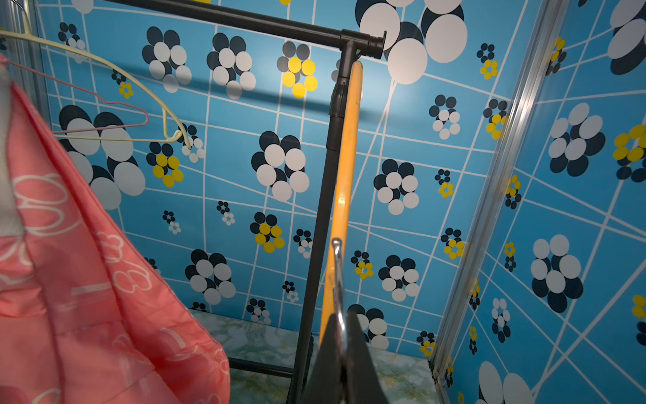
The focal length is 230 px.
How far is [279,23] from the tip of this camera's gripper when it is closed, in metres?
0.35

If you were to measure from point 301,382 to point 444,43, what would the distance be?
64.5 centimetres

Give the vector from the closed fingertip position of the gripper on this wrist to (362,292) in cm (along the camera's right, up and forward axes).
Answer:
(8.2, -21.9, 59.3)

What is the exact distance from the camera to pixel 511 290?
483 mm

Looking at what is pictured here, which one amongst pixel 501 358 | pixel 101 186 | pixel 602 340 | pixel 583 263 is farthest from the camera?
pixel 101 186

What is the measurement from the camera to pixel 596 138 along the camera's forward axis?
359 mm

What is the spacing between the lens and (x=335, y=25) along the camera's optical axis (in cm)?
52.8

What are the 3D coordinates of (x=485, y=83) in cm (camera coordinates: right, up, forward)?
(35.2, 24.9, 52.9)

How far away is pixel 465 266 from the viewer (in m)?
0.62

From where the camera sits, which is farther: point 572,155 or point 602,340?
point 572,155

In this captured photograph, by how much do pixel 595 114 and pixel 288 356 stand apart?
2.710ft

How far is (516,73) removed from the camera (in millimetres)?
518

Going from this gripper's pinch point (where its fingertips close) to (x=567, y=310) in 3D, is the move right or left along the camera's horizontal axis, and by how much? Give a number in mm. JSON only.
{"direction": "right", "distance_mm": 373}

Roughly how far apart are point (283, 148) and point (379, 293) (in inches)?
19.15

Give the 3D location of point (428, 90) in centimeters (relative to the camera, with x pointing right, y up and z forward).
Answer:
(22.4, 24.2, 54.3)

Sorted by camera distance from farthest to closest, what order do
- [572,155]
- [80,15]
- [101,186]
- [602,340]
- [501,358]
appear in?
[101,186]
[80,15]
[501,358]
[572,155]
[602,340]

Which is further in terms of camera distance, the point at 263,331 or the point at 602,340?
the point at 263,331

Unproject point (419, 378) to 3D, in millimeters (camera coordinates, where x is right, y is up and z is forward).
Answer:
(235, -472, 631)

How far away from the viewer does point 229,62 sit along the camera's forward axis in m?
0.56

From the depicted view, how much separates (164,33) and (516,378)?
105.7 centimetres

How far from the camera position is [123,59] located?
581mm

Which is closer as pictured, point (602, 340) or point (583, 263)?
point (602, 340)

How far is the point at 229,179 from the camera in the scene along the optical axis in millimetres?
635

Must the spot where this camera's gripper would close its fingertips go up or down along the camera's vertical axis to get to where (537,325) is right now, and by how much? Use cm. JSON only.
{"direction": "down", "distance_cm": 16.7}

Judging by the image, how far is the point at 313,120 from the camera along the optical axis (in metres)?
0.58

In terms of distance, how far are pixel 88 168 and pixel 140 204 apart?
0.17 m

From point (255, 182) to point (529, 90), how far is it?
690 millimetres
